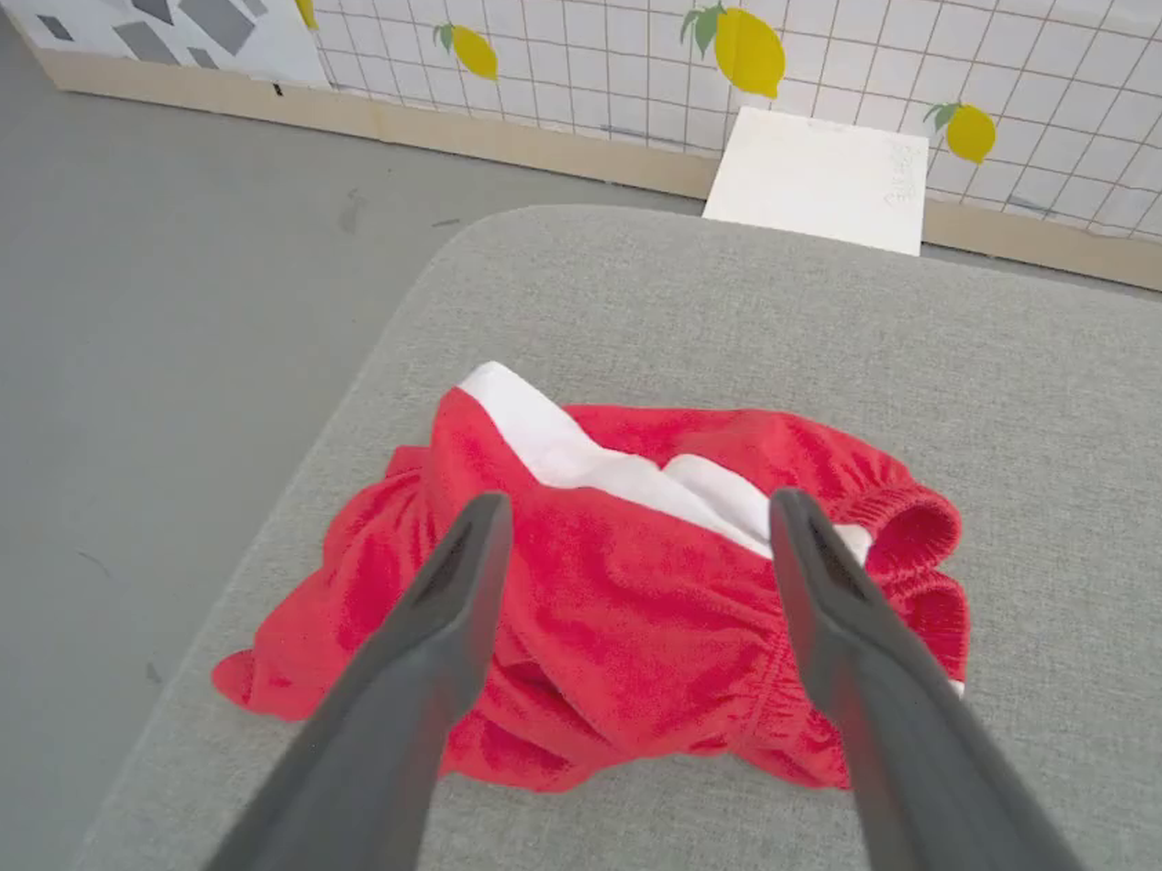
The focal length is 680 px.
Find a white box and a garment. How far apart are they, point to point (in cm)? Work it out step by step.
White box: pixel (816, 180), depth ≈ 71.6 cm
Garment: pixel (618, 614), depth ≈ 19.4 cm
Difference in the image plane ≈ 40.7 cm
Depth difference = 71.6 − 19.4 = 52.2 cm
Distance = √(difference in the image plane² + depth difference²) = √(40.7² + 52.2²) = 66.2 cm
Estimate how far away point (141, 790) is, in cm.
24.4
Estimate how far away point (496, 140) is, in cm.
94.0
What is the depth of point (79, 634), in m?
0.658
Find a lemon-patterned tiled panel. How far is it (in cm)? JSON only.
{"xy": [1114, 76], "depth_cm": 65.2}
